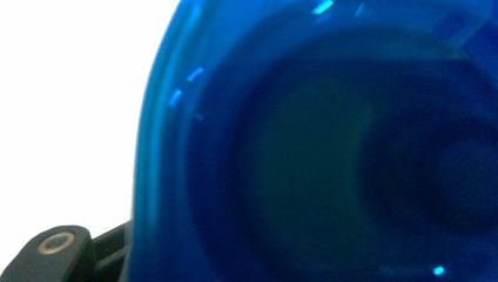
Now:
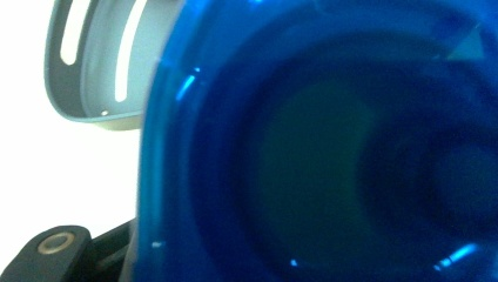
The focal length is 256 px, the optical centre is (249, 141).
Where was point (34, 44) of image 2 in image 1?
out of view
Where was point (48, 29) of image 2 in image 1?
out of view
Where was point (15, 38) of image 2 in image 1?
out of view
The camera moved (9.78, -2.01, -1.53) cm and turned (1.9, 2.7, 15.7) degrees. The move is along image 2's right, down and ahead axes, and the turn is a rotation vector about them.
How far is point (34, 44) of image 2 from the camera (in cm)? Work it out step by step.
Match in image 1: out of view, so can't triangulate
Depth: about 20.7 cm
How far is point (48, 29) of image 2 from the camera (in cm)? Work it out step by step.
Match in image 1: out of view, so can't triangulate
Depth: about 16.5 cm
